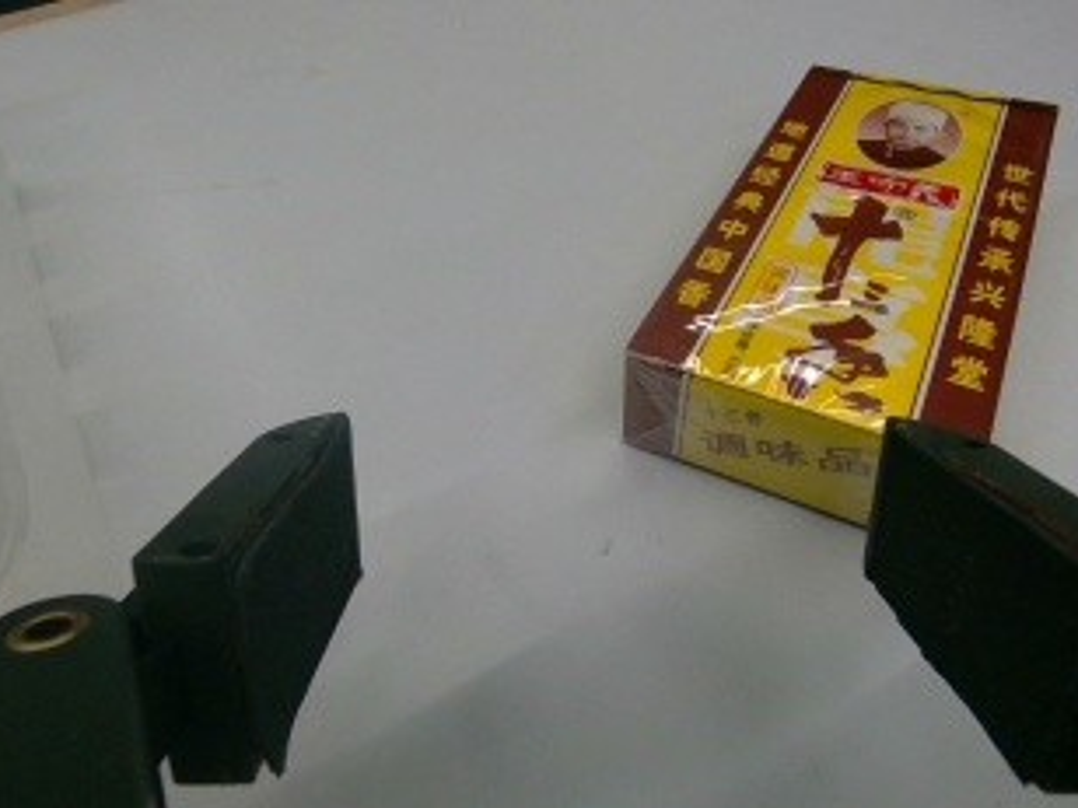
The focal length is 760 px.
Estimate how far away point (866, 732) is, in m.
0.11
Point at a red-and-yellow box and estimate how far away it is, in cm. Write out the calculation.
Location: (824, 327)
Edge pixels: (691, 255), (1013, 326)
Size in pixels = √((1013 - 691)² + (326 - 255)²) = 330 px
Real size ≈ 5.6 cm
Distance from the camera = focal length · real size / size in pixels = 760 · 5.6 / 330 = 12.9 cm
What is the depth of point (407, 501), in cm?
14.1
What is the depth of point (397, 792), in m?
0.11
